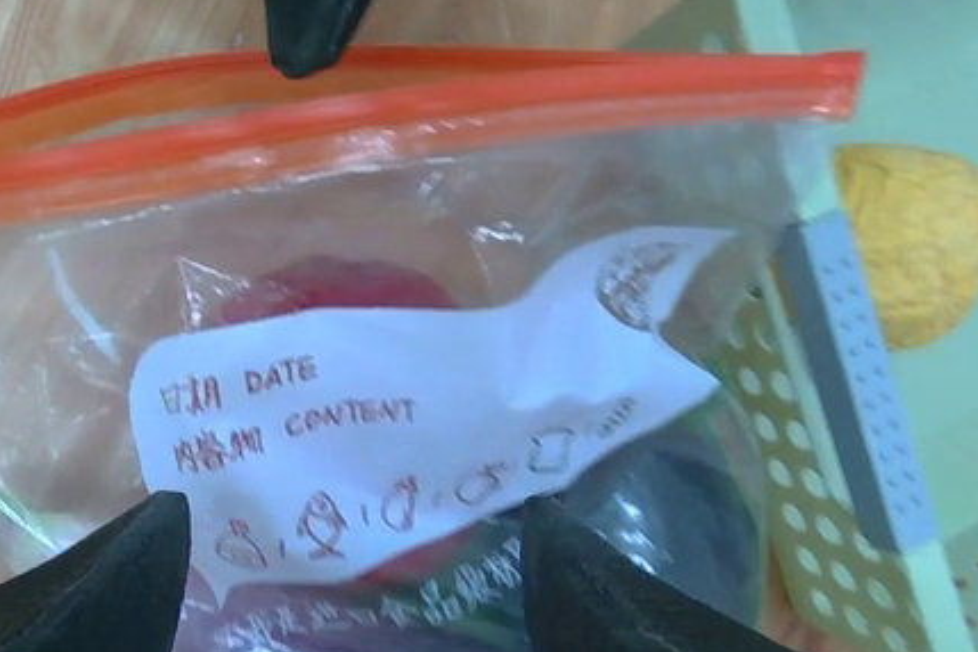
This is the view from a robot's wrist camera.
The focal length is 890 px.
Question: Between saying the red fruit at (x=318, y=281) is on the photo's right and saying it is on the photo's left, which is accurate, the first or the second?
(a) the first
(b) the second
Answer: (b) the second

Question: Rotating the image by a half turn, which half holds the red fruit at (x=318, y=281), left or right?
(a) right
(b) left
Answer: (a) right

